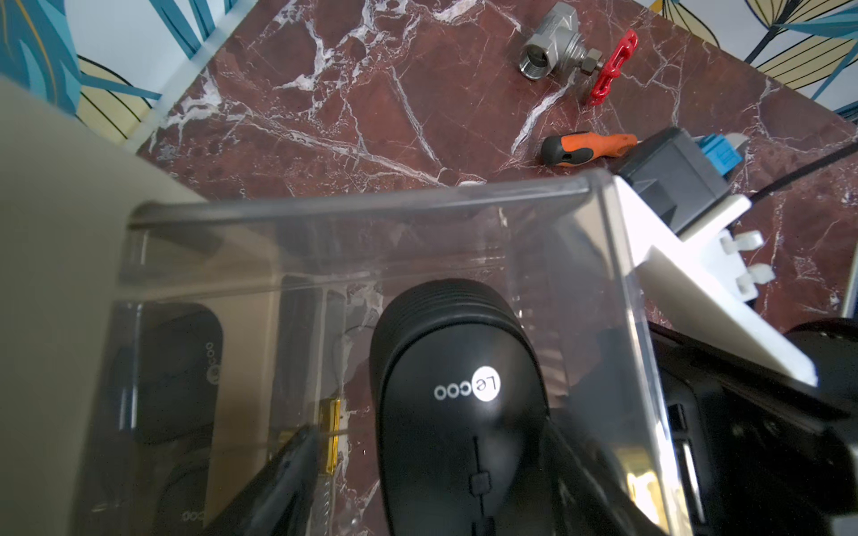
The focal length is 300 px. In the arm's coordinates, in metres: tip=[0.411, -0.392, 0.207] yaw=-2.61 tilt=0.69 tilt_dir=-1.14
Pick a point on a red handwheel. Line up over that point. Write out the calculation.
Red handwheel: at (627, 47)
Going straight down, the gripper lands at: (412, 370)
Offset right in the picture ≈ 0.198 m
Offset up in the picture ≈ 0.276 m
Picture right, in the arm's axes = (cos(yaw), sin(yaw)) = (cos(-2.61), sin(-2.61)) = (-0.862, -0.507)
Picture up, in the arm's axes = (-sin(yaw), cos(yaw)) = (0.507, -0.862)
Move = offset right · picture right + offset up · picture up = 0.198 · (-0.862, -0.507) + 0.276 · (0.507, -0.862) = (-0.031, -0.338) m
New position = tip + move = (0.411, -0.392) + (-0.031, -0.338) = (0.380, -0.730) m
Length of the move = √((-0.031)² + (-0.338)²) = 0.339 m
Lined up before moving (within 0.02 m)? 0.339 ≥ 0.02, so no
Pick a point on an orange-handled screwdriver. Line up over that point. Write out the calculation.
Orange-handled screwdriver: at (570, 149)
Going straight down, the gripper lands at: (412, 370)
Offset right in the picture ≈ 0.154 m
Offset up in the picture ≈ 0.197 m
Picture right, in the arm's axes = (cos(yaw), sin(yaw)) = (cos(-2.61), sin(-2.61)) = (-0.862, -0.507)
Picture up, in the arm's axes = (-sin(yaw), cos(yaw)) = (0.507, -0.862)
Move = offset right · picture right + offset up · picture up = 0.154 · (-0.862, -0.507) + 0.197 · (0.507, -0.862) = (-0.033, -0.248) m
New position = tip + move = (0.411, -0.392) + (-0.033, -0.248) = (0.378, -0.640) m
Length of the move = √((-0.033)² + (-0.248)²) = 0.250 m
Lined up before moving (within 0.02 m)? 0.250 ≥ 0.02, so no
